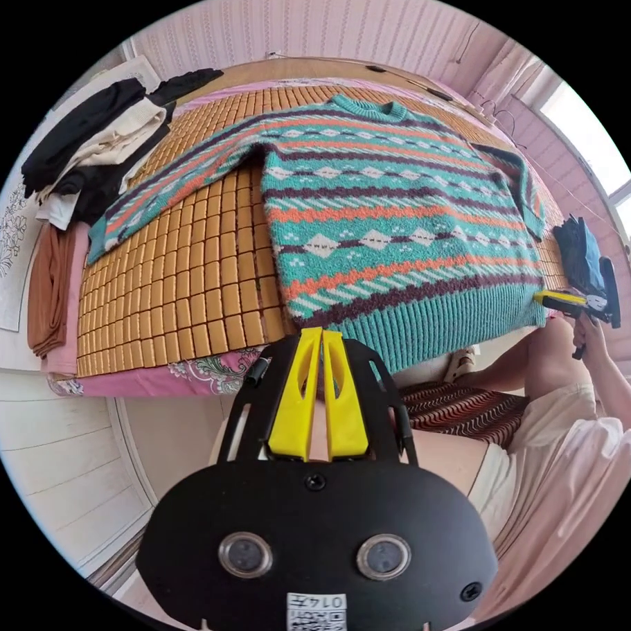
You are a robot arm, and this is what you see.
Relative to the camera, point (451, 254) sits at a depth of 9.6 inches.
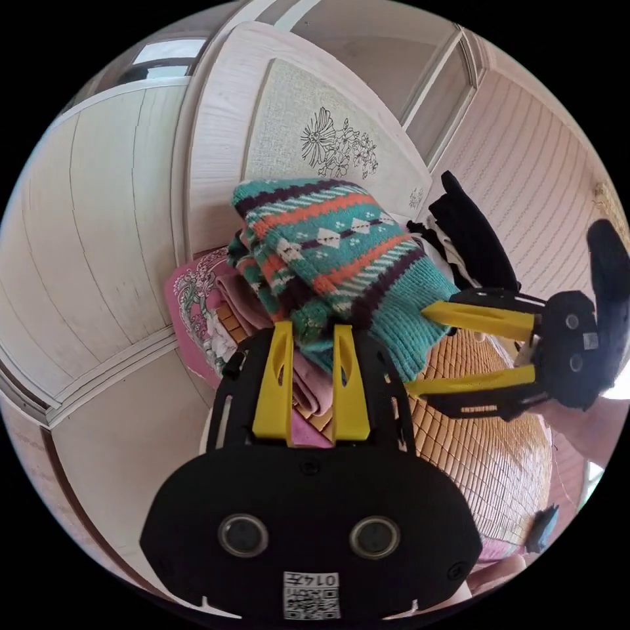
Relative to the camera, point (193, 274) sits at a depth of 13.3 inches.
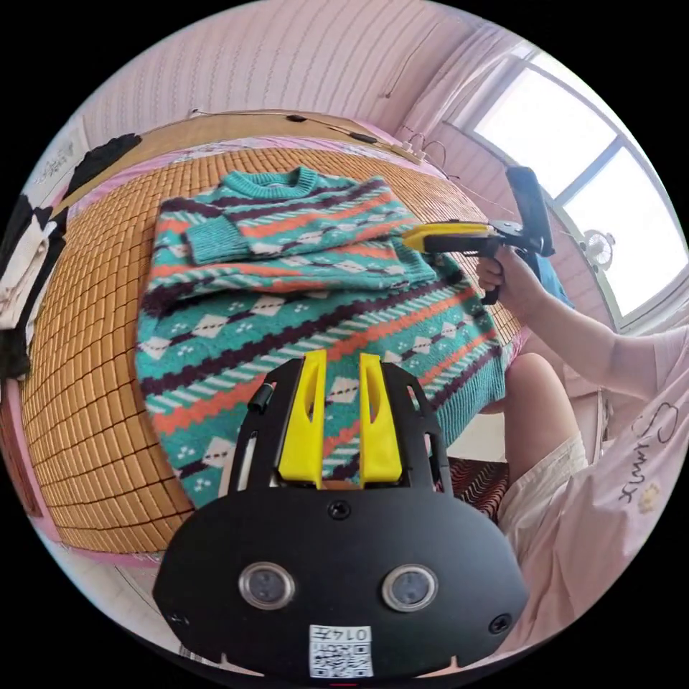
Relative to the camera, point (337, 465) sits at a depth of 8.1 inches.
